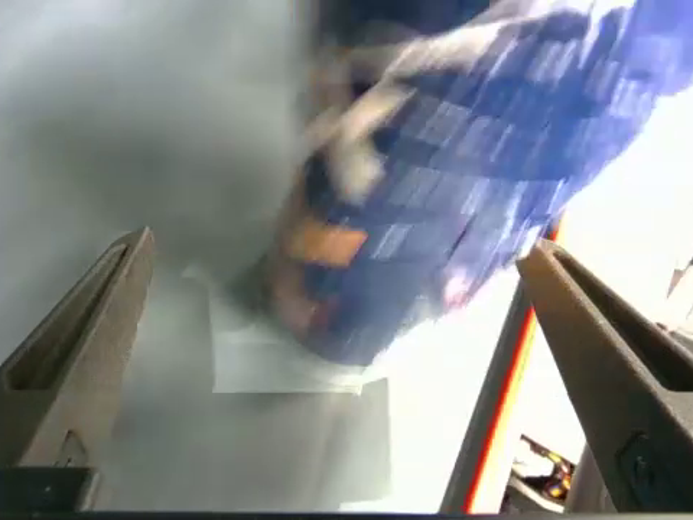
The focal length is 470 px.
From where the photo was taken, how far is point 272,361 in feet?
0.537

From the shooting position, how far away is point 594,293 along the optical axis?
0.358 feet

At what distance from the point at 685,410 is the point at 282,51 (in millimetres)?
219

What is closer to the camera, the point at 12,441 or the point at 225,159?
the point at 12,441

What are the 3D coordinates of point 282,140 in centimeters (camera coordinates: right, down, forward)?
(-2.9, -5.3, 21.0)

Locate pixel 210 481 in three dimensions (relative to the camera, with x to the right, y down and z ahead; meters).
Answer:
(-0.043, 0.070, 0.143)

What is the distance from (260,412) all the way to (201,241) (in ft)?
0.227

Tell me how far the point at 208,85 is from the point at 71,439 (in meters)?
0.182

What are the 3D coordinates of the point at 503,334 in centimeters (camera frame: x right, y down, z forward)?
(5.9, 2.8, 18.4)

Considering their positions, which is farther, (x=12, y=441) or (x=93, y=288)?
(x=93, y=288)

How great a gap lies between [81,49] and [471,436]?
0.238m

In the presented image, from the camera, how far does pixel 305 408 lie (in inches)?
6.22

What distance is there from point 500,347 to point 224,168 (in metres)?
0.131

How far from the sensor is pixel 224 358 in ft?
0.530

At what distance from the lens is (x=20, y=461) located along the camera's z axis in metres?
0.060

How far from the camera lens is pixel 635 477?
87 mm

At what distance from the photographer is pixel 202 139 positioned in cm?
20.3

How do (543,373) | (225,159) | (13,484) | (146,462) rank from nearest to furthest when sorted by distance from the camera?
(13,484), (146,462), (543,373), (225,159)

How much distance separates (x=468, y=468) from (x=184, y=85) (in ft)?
0.648

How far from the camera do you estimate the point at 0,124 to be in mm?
189

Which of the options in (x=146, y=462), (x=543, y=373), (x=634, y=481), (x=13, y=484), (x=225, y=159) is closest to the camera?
(x=13, y=484)

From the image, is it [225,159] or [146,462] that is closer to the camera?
[146,462]

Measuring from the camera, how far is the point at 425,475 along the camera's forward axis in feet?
0.504
